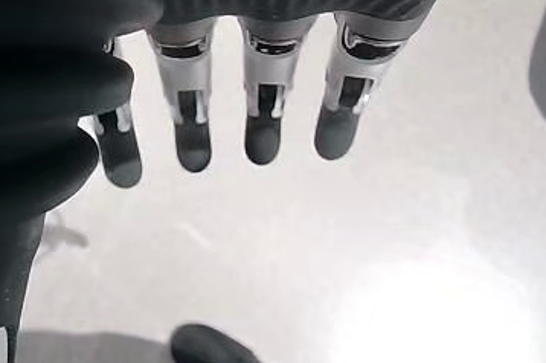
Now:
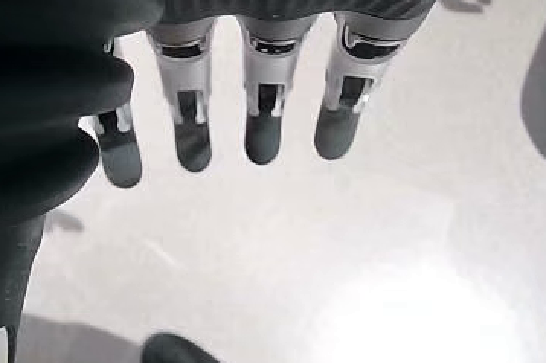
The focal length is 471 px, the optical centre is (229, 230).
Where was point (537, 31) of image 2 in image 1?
[540, 6]
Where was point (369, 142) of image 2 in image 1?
[381, 126]
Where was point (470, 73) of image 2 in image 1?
[476, 52]
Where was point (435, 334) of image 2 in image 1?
[457, 310]
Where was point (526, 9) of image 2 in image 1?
out of view
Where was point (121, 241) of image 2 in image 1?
[144, 237]
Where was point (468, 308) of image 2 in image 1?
[489, 282]
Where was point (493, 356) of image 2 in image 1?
[516, 327]
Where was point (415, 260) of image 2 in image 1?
[433, 238]
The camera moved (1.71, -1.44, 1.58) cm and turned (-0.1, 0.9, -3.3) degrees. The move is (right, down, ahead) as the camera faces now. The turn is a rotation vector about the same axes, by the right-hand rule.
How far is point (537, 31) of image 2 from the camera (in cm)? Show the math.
Same point in image 1: (540, 6)
Lens distortion: small
Corrected for the turn = (540, 6) rotated by (0.1, -0.9, 3.3) degrees = (542, 25)
Parallax in y = 25 - 31 = -6 px, too small to triangulate
Depth by eye: about 67.3 cm
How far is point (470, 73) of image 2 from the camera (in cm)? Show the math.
Same point in image 1: (476, 52)
Lens distortion: small
Corrected for the turn = (476, 52) rotated by (0.1, -0.9, 3.3) degrees = (477, 67)
Parallax in x = 477 - 470 = 7 px, too small to triangulate
Depth by eye: about 66.5 cm
